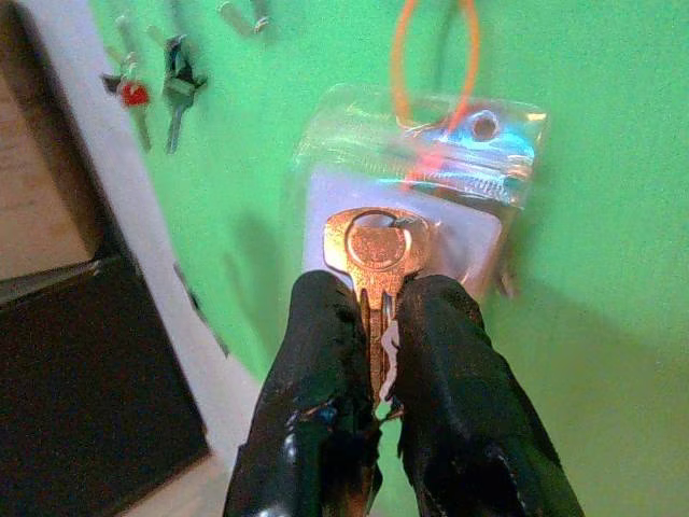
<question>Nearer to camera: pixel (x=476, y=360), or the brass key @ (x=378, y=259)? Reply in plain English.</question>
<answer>Depth-wise, of pixel (x=476, y=360) and the brass key @ (x=378, y=259), the nearer is pixel (x=476, y=360).</answer>
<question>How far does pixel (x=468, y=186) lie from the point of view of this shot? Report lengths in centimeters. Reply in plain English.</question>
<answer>The distance between the lens and pixel (x=468, y=186) is 11.3 centimeters.</answer>
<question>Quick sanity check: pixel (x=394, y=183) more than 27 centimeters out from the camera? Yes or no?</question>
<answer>No</answer>
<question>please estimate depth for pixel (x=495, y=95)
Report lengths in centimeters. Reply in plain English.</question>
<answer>In camera coordinates, pixel (x=495, y=95) has a depth of 10.8 centimeters.</answer>
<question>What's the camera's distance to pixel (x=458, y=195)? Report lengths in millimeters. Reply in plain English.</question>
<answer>Pixel (x=458, y=195) is at a depth of 115 millimeters.</answer>
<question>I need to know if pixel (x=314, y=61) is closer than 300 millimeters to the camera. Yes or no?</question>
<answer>Yes</answer>
